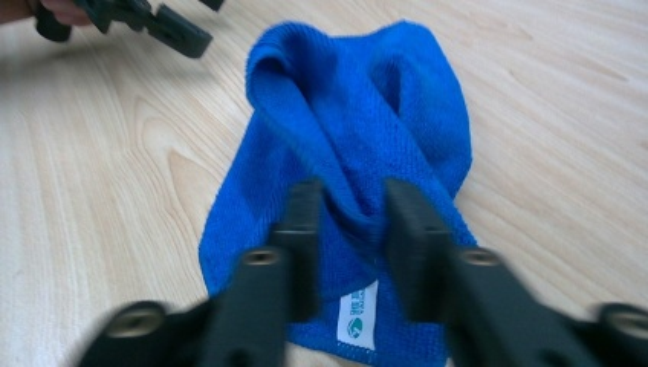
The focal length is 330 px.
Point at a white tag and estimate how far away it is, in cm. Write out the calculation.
Position in the image: (356, 318)
Opposite edges: (339, 313), (374, 315)
Apparent span = √((374 − 339)² + (315 − 313)²) = 35 px
Real span ≈ 1.5 cm
Distance = focal length × real span / apparent span = 330 × 1.5 / 35 = 14.1 cm
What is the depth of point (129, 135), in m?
0.227
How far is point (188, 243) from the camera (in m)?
0.173
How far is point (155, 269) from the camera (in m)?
0.166
